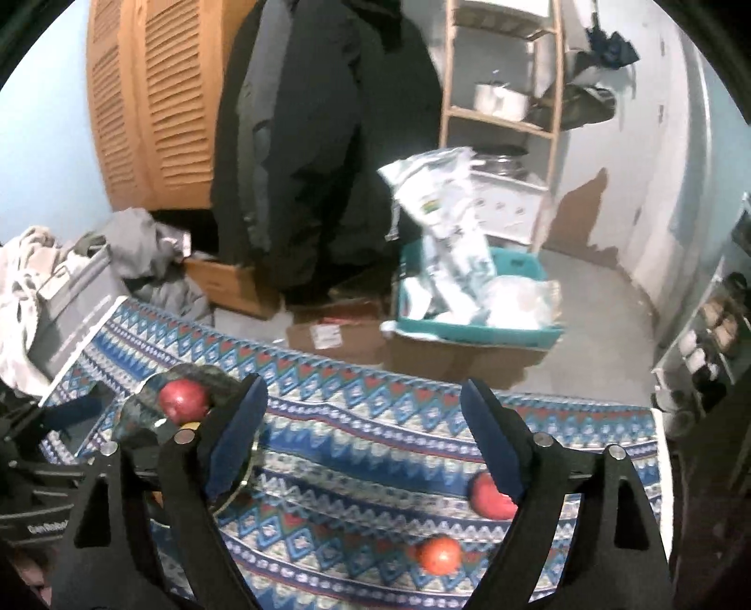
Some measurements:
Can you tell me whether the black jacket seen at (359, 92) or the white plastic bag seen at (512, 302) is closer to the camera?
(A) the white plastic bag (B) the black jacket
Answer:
B
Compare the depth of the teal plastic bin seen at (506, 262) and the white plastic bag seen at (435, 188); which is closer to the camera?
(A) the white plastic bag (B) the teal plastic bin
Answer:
A
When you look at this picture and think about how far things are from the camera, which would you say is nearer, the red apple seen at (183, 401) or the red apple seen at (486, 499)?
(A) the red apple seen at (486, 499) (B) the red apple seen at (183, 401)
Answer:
A
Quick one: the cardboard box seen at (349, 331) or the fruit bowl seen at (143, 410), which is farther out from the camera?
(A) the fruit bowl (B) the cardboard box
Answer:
B
